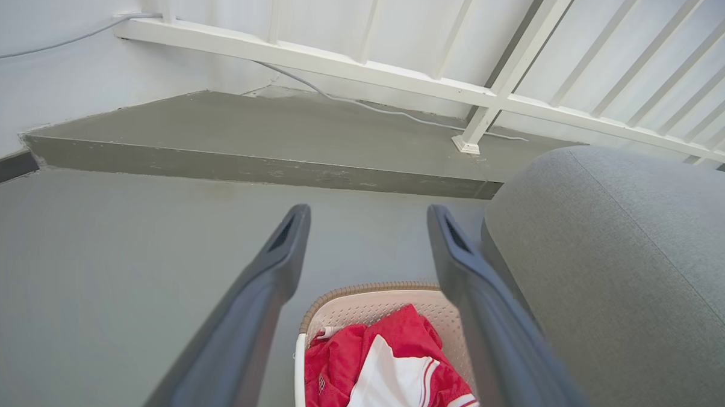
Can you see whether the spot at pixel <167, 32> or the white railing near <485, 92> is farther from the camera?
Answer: white railing near <485, 92>
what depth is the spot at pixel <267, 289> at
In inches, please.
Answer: 2.9
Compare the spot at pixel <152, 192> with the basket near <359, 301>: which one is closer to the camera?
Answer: basket near <359, 301>
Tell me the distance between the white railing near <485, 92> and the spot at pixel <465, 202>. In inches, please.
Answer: 11.5
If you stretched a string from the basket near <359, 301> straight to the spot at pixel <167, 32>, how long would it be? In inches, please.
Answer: 23.0
